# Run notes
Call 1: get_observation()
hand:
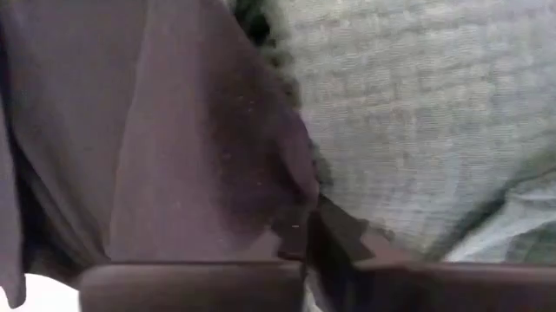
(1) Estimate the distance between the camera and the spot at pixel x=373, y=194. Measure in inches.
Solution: 3.8 inches
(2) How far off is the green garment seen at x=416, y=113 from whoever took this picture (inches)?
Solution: 3.0 inches
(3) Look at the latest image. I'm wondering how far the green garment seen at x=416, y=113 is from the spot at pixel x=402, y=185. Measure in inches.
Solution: 1.1 inches
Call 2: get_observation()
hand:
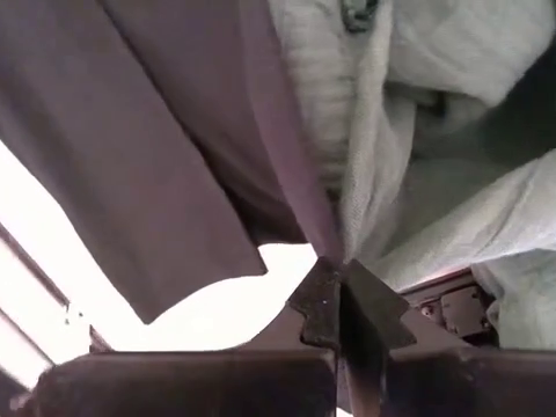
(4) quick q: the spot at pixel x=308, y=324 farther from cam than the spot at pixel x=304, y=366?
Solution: yes
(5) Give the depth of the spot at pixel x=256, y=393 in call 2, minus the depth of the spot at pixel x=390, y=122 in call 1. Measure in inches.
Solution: -1.7 inches
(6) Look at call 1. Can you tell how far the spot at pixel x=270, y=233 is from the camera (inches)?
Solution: 2.8 inches
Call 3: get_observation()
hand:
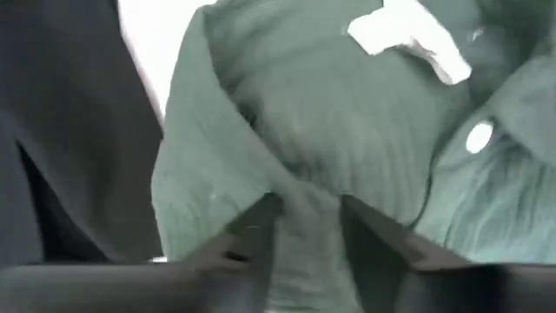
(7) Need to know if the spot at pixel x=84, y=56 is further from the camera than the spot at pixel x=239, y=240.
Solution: yes
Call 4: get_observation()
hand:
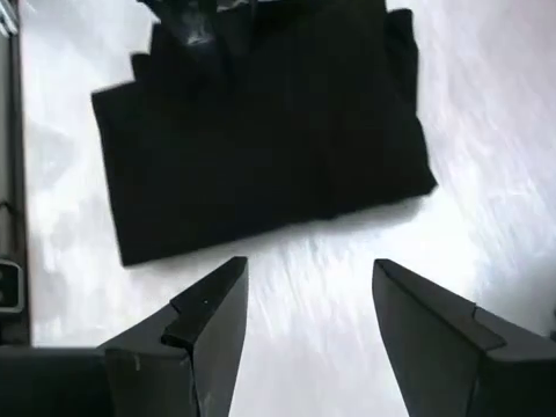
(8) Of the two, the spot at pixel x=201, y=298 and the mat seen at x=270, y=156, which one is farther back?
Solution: the mat seen at x=270, y=156
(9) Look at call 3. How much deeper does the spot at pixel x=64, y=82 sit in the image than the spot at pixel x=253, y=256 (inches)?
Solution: 4.9 inches
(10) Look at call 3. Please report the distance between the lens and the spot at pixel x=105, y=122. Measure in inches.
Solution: 7.8 inches
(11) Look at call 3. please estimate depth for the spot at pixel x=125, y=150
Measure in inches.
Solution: 8.1 inches
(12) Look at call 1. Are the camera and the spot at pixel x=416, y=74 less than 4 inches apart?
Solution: yes
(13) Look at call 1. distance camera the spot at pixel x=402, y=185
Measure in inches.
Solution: 3.6 inches
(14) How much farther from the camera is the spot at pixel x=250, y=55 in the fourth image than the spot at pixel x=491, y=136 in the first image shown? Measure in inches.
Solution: 9.7 inches
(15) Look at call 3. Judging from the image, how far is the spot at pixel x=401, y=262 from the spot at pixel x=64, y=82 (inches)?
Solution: 8.9 inches
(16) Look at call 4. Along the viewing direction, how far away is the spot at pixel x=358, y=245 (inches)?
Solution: 11.5 inches
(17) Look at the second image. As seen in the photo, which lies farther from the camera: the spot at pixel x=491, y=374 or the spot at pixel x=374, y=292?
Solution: the spot at pixel x=374, y=292
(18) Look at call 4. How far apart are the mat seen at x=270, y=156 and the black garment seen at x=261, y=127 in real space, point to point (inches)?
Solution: 1.1 inches
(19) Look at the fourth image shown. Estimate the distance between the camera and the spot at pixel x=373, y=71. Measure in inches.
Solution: 11.6 inches
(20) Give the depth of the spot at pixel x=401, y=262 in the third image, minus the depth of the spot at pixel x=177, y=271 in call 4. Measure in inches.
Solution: -10.0 inches
